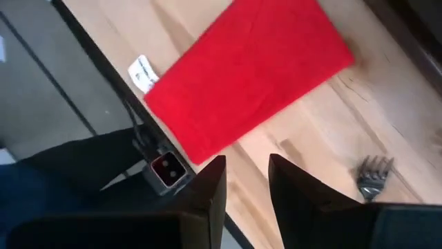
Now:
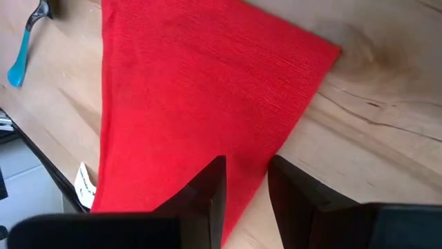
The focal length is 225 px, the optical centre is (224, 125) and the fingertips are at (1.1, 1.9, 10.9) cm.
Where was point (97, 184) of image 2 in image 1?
[160, 76]
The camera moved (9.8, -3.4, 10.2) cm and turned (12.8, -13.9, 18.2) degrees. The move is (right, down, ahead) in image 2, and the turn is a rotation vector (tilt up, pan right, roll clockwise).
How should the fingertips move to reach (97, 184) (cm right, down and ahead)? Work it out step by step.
Same point in image 1: (160, 76)
Lens distortion: small
Corrected for the turn = (160, 76) rotated by (-12.8, 13.9, -18.2) degrees = (213, 140)
Parallax in x = 213 - 97 = 116 px
Pixels from centre = 213 - 224 = -11 px
Depth = (focal length × move right - pixels from centre × move ahead) / parallax = (225 × 9.8 - (-11) × 10.2) / 116 = (2205 - (-112.2)) / 116 = 2317.2 / 116 = 20.0 cm
Right of the camera ≈ -11.5 cm
Down from the camera ≈ 5.3 cm
Offset = (right, down, depth) - fingertips = (-11.5, 5.3, 20.0) - (1.1, 1.9, 10.9) = (-12.6, 3.4, 9.1) cm
Would closing now pinch that exact spot? no
